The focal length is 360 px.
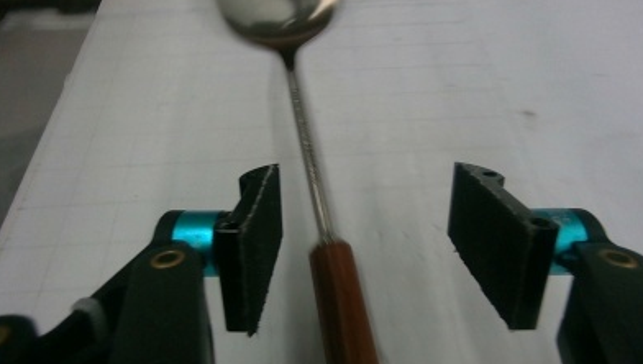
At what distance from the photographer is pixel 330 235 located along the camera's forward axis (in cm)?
15.5

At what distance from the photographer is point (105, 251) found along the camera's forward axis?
0.15 meters

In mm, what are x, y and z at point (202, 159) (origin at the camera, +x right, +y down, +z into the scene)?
(-59, -11, 177)

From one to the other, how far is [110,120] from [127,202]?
0.179ft

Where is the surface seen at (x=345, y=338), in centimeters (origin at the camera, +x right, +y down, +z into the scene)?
(0.9, 5.7, 13.0)

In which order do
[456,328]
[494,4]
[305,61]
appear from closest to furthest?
[456,328]
[305,61]
[494,4]

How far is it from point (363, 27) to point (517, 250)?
0.619 ft

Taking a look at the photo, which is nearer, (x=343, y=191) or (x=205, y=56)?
(x=343, y=191)

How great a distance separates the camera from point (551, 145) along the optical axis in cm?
17.6

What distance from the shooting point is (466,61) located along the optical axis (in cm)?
20.7

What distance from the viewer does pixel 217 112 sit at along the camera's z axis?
0.19m

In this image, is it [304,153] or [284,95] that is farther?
[284,95]

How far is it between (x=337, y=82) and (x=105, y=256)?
5.59 inches

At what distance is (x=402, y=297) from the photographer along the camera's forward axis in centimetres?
14.1

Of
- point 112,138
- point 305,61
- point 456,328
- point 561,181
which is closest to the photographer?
point 456,328

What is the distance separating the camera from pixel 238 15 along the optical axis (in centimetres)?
22.9

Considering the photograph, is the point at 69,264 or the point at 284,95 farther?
the point at 284,95

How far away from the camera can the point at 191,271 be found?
0.220 ft

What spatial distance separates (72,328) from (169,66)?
0.599 feet

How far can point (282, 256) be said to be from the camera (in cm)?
15.1

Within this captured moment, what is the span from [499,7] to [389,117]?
0.410ft

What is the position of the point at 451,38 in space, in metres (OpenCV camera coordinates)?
(0.081, -0.089, 0.218)

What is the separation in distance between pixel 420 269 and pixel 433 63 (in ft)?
0.41
